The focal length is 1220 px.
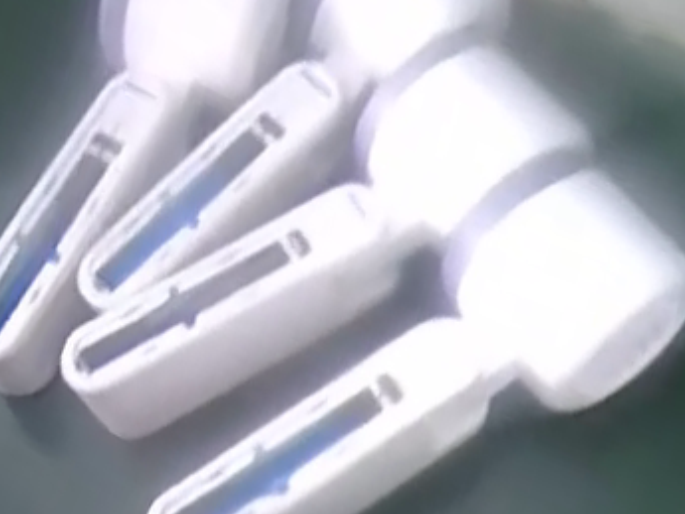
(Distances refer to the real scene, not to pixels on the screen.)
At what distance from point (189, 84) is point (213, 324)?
82mm

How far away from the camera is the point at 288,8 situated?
0.39 m

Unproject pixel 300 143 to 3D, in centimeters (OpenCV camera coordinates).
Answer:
(-1.3, -3.4, 37.5)

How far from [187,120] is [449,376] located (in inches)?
4.79

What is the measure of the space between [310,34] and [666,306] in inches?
5.60

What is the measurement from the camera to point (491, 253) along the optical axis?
0.34 m

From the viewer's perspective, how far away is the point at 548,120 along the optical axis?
1.190ft

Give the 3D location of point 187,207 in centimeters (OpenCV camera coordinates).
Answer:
(-4.7, -1.5, 37.3)

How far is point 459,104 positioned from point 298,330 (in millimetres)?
83

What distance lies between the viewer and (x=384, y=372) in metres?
0.33

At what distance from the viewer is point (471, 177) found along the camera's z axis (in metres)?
0.36

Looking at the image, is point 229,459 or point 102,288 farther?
point 102,288

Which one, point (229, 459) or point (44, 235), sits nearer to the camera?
point (229, 459)

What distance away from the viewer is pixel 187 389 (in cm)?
36.7

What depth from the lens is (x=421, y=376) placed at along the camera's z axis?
33.1 cm

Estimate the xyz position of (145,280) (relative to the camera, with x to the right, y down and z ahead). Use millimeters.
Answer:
(-57, 7, 355)

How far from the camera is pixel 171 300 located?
0.35 metres

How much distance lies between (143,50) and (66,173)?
4.7 cm

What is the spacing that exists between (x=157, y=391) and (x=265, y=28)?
0.12 metres

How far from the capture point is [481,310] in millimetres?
343
